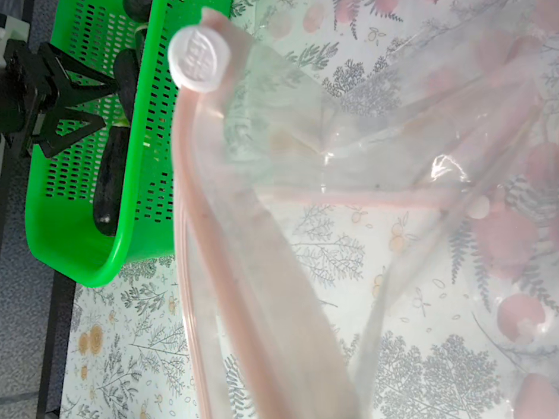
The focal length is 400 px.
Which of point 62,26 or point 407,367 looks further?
point 62,26

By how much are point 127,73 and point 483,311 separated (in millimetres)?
402

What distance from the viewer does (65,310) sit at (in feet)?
2.349

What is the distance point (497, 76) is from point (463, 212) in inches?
3.39

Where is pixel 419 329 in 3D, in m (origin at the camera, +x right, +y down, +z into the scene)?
(0.098, 0.078, 0.264)

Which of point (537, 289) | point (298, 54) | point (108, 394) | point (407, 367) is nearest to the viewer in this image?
point (537, 289)

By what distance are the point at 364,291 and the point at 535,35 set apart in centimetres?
19.9

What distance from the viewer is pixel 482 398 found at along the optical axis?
229mm

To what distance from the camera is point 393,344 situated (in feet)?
0.910

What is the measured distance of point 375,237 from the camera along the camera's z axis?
29.8 centimetres

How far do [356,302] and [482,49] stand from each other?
19.2 centimetres

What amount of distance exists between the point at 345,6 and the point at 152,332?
39.7 centimetres

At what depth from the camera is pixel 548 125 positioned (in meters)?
0.223

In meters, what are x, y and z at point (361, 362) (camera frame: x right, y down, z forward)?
(0.063, 0.107, 0.291)

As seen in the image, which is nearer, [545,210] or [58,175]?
[545,210]

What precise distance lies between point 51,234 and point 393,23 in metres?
0.456

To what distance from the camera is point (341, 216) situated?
319mm

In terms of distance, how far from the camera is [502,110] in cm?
24.1

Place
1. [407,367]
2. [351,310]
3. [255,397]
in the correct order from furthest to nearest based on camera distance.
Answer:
[351,310], [407,367], [255,397]

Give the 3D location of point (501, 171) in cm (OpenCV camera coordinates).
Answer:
(14.3, -2.3, 23.8)

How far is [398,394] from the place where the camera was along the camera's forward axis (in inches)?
10.61

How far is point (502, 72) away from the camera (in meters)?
0.246

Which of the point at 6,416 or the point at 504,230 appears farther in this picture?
the point at 6,416
